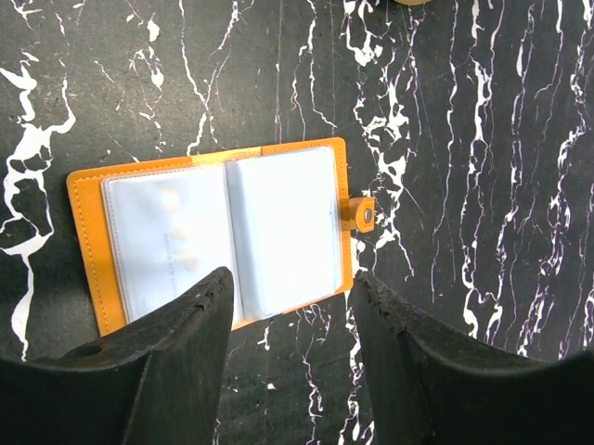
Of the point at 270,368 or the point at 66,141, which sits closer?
the point at 66,141

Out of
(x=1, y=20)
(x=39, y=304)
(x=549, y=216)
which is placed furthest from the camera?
(x=549, y=216)

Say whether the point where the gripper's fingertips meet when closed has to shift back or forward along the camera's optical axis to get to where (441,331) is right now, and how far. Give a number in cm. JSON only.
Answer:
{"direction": "back", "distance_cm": 6.2}

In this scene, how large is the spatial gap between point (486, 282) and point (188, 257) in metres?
0.294

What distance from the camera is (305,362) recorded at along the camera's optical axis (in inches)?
10.83

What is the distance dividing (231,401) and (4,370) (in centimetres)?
23.2

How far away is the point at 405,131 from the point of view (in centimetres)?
29.1

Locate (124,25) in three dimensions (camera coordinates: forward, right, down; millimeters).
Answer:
(186, -80, -92)

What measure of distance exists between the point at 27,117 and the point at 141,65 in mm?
55

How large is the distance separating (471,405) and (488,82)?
345 mm

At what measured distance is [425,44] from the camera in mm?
289

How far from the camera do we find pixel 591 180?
18.19 inches

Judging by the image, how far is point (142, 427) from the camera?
0.063 meters

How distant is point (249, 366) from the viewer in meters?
0.251

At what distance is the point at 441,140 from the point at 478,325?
188 mm

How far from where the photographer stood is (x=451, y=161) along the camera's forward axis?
0.324m

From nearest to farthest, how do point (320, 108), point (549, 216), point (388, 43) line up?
point (320, 108)
point (388, 43)
point (549, 216)

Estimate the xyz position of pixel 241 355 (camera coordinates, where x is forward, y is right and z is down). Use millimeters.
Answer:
(247, -34, 82)

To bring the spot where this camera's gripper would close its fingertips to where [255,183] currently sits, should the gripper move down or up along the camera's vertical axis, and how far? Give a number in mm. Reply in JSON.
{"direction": "up", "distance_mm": 41}

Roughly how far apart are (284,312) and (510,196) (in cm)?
25.6

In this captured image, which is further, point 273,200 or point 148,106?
point 273,200

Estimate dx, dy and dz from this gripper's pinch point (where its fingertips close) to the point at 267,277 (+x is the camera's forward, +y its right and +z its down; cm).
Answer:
(8.7, -1.6, 1.3)

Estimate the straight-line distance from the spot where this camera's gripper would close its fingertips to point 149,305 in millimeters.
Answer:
92

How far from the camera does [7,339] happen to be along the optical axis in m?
0.180

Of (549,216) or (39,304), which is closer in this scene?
(39,304)

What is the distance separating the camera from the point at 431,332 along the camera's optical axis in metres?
0.085

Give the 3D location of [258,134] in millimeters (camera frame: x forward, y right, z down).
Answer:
(230, -22, -50)
